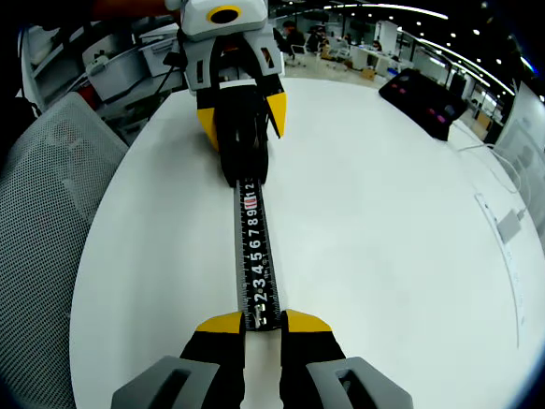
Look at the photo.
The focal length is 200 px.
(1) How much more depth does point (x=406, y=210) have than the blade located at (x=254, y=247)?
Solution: 3.6 centimetres
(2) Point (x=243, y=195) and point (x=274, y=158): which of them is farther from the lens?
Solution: Point (x=274, y=158)
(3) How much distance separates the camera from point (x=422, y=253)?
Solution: 15.0 centimetres
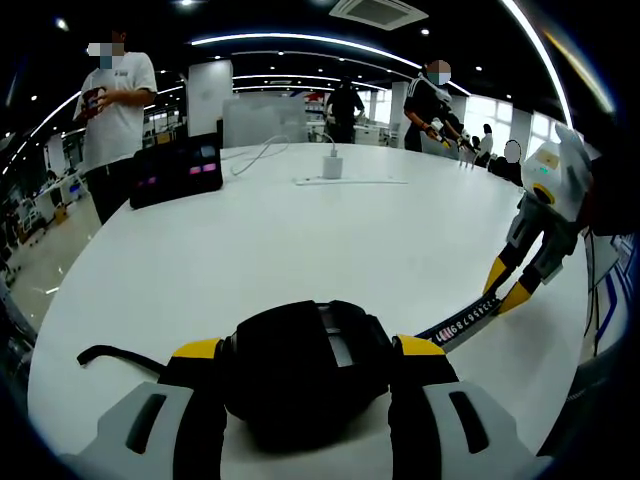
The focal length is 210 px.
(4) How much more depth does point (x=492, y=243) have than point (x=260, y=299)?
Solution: 10.8 centimetres
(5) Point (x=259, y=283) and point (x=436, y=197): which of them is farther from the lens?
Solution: Point (x=436, y=197)
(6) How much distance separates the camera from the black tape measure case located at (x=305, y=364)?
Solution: 6.5 centimetres
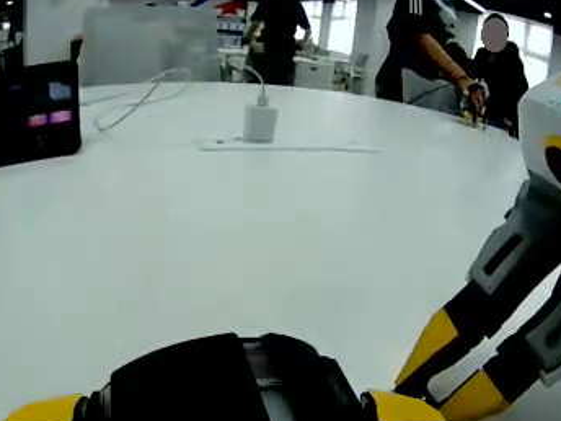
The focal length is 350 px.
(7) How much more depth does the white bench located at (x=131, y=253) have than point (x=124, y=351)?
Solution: 7.4 centimetres
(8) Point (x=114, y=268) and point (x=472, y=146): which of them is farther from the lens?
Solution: Point (x=472, y=146)
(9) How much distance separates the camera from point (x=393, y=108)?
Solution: 109.8 centimetres
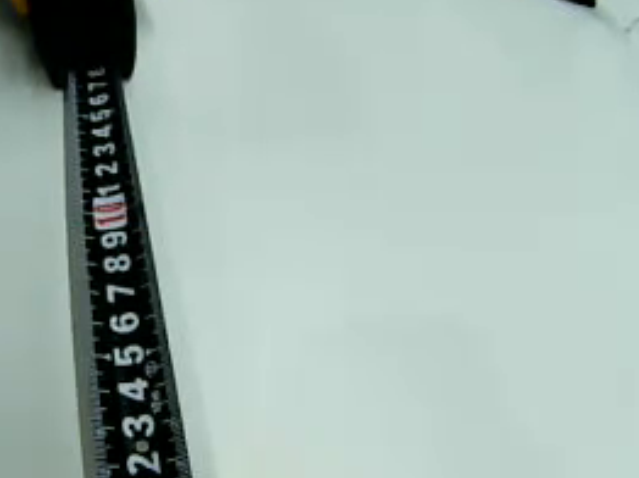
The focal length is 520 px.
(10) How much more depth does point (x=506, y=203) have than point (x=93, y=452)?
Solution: 9.4 centimetres
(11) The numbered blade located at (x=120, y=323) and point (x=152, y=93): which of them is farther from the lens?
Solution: Point (x=152, y=93)
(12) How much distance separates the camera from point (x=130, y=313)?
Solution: 14.1 centimetres
